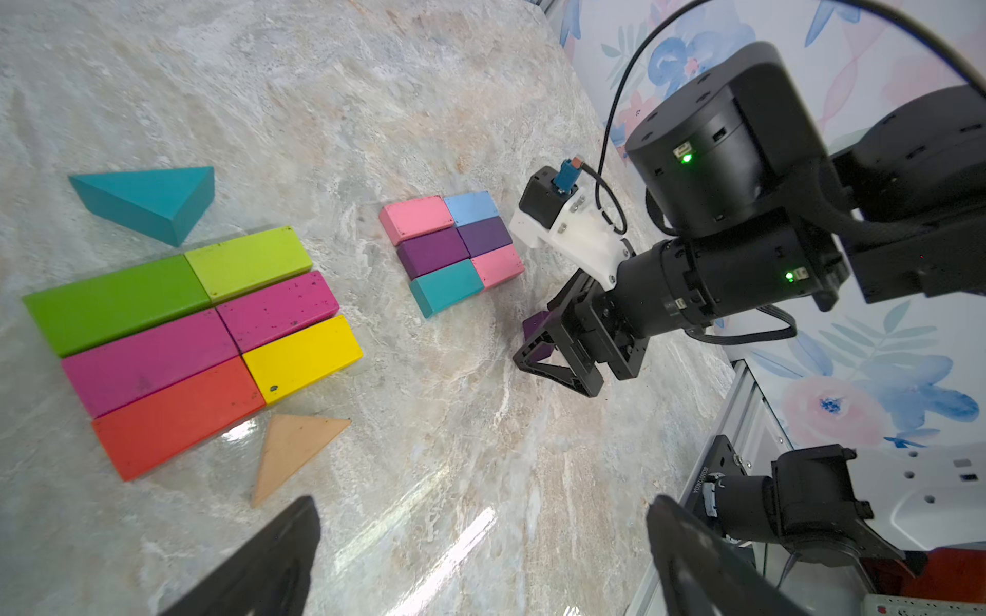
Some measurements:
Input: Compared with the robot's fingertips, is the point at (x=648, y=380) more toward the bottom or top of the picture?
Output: Top.
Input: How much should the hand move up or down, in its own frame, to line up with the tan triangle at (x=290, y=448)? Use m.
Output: Down by 0.051 m.
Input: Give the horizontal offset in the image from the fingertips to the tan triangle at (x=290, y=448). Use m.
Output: Left by 0.100 m.
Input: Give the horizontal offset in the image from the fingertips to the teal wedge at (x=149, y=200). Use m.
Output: Left by 0.174 m.
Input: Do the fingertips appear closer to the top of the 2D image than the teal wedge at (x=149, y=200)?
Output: No.
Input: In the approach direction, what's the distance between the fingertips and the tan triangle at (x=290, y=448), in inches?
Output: 2.7 in.
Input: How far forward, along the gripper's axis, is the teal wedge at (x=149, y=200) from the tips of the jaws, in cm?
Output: 12.2 cm.
